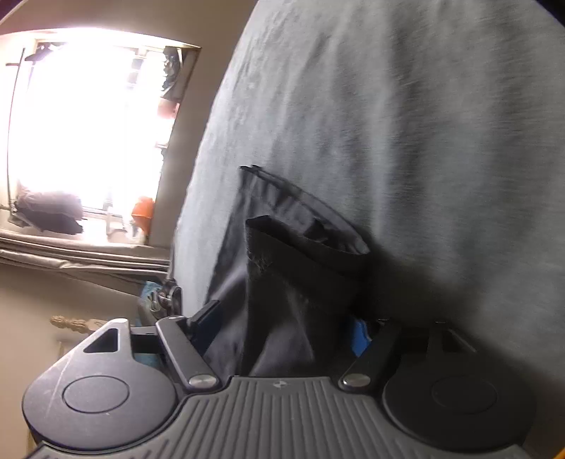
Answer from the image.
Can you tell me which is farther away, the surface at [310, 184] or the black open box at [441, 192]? I can't answer that: there isn't a black open box in the photo.
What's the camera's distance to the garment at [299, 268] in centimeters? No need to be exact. 10 centimetres.
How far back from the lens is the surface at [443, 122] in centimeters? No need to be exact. 8 centimetres.
